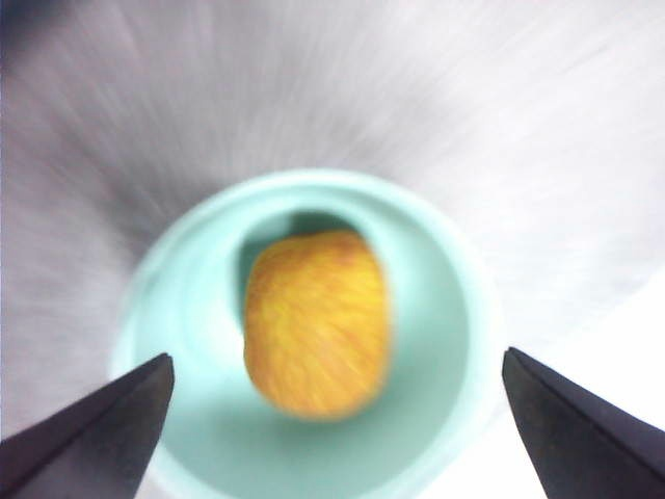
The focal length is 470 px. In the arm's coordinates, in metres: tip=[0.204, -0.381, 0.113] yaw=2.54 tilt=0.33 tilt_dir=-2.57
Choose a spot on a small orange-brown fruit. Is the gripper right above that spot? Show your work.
Small orange-brown fruit: at (317, 314)
Going straight down, the gripper lands at: (326, 325)
Offset right in the picture ≈ -0.003 m
Offset up in the picture ≈ 0.004 m
Picture right, in the arm's axes = (cos(yaw), sin(yaw)) = (cos(2.54), sin(2.54)) = (-0.824, 0.566)
Picture up, in the arm's axes = (-sin(yaw), cos(yaw)) = (-0.566, -0.824)
Move = offset right × picture right + offset up × picture up = -0.003 × (-0.824, 0.566) + 0.004 × (-0.566, -0.824) = (0.000, -0.005) m
New position = tip + move = (0.204, -0.381) + (0.000, -0.005) = (0.204, -0.386) m
Length of the move = √(0.000² + (-0.005)²) = 0.005 m
Lined up (within 0.02 m)? 0.005 < 0.02, so yes
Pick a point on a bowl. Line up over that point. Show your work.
Bowl: at (227, 446)
Going straight down, the gripper lands at: (326, 325)
Offset right in the picture ≈ -0.038 m
Offset up in the picture ≈ -0.049 m
Picture right, in the arm's axes = (cos(yaw), sin(yaw)) = (cos(2.54), sin(2.54)) = (-0.824, 0.566)
Picture up, in the arm's axes = (-sin(yaw), cos(yaw)) = (-0.566, -0.824)
Move = offset right × picture right + offset up × picture up = -0.038 × (-0.824, 0.566) + (-0.049) × (-0.566, -0.824) = (0.059, 0.019) m
New position = tip + move = (0.204, -0.381) + (0.059, 0.019) = (0.263, -0.362) m
Length of the move = √(0.059² + 0.019²) = 0.062 m
Already lined up (within 0.02 m)? 0.062 ≥ 0.02, so no
